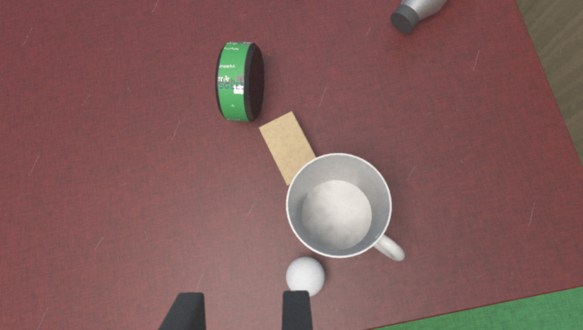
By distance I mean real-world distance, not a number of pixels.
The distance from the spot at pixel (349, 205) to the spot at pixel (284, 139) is 10.2cm.
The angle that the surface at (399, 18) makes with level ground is 90°.
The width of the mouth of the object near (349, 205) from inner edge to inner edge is 8.5cm.
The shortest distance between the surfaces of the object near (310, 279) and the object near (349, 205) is 1.2cm.
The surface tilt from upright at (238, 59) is 81°.
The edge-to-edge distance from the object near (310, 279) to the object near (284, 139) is 7.6cm.
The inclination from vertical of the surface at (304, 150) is 90°.
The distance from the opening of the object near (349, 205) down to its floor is 10.3cm.
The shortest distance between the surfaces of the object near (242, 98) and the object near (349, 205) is 9.3cm.
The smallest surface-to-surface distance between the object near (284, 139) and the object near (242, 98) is 0.9cm.
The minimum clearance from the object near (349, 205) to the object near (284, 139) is 0.8cm.
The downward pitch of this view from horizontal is 76°.
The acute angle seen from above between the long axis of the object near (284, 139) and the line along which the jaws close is 65°.
